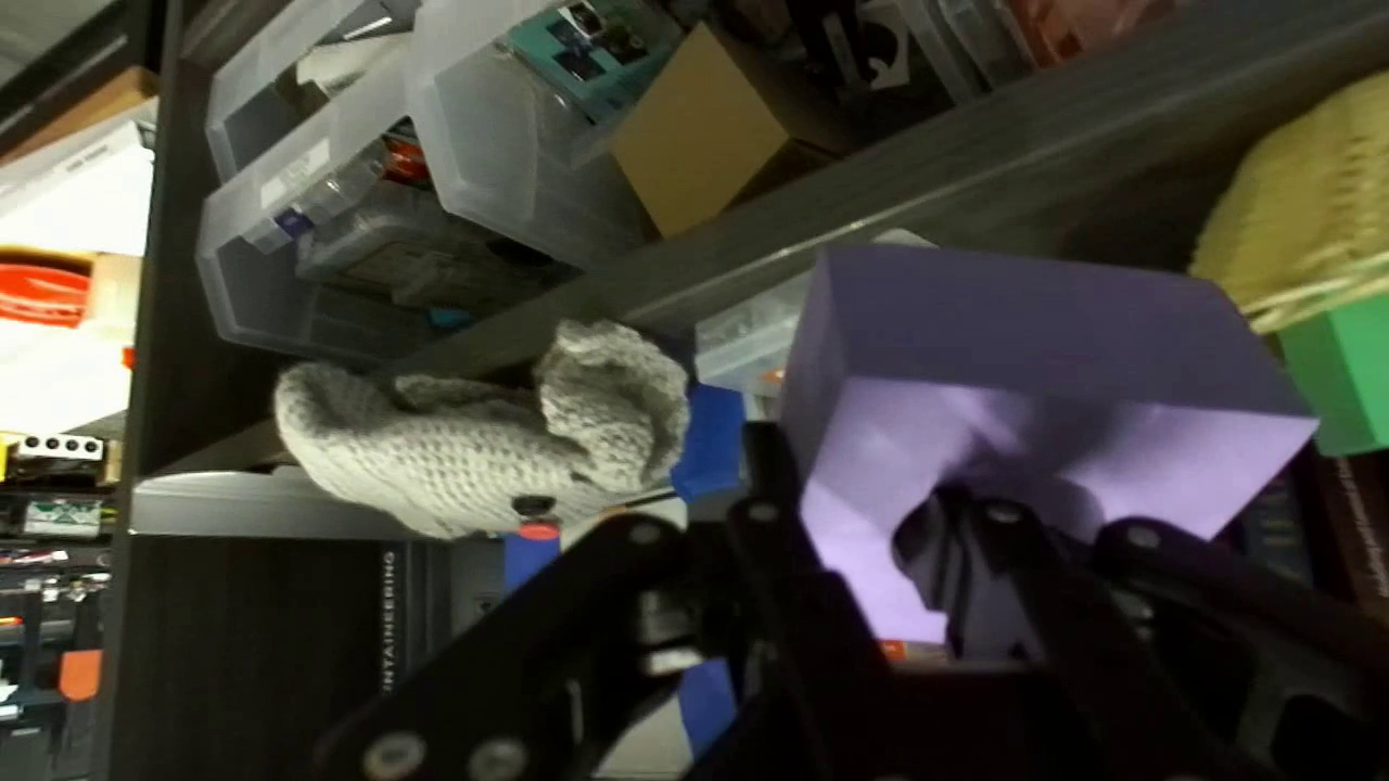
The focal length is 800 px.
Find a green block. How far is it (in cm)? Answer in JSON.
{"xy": [1333, 343], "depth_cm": 21.6}
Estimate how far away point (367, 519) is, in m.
0.536
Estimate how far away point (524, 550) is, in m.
0.448
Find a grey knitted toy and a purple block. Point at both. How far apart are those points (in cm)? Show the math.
Grey knitted toy: at (464, 453), depth ≈ 30.3 cm
Purple block: at (1072, 386), depth ≈ 12.1 cm
Gap in the image plane ≈ 14.7 cm
Depth gap = 30.3 - 12.1 = 18.2 cm
Distance = sqrt(gap in the image plane^2 + depth gap^2) = sqrt(14.7^2 + 18.2^2) = 23.4 cm
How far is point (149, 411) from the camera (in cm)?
56.2
